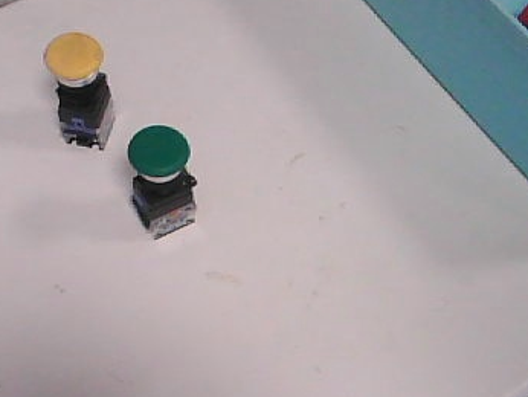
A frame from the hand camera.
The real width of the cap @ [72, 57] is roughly 0.04 meters.
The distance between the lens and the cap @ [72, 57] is 0.48 meters.
